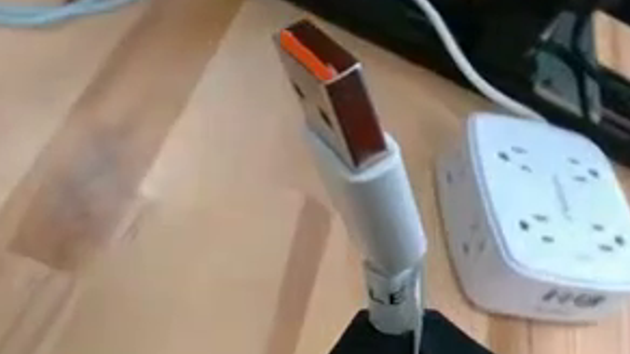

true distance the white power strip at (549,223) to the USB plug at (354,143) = 29.0 centimeters
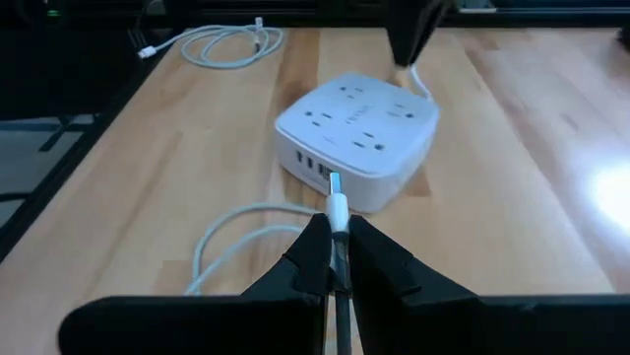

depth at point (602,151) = 27.1 centimeters
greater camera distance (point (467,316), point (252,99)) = Point (252,99)
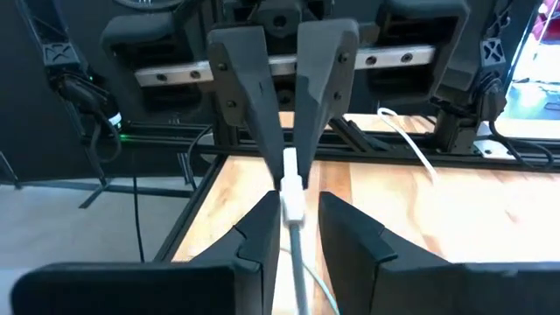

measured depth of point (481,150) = 42.9 centimeters
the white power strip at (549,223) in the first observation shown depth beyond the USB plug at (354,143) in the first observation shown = 26.5 centimeters
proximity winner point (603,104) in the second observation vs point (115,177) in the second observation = Point (115,177) in the second observation
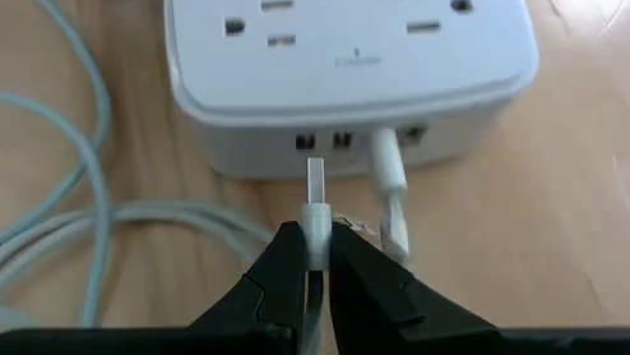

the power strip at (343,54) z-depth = 10.2 centimeters
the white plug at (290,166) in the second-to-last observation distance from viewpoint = 11.6 centimeters
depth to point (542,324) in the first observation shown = 36.6 centimeters
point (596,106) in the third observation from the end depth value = 31.4 centimeters
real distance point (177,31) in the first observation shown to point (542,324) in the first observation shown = 25.8 centimeters
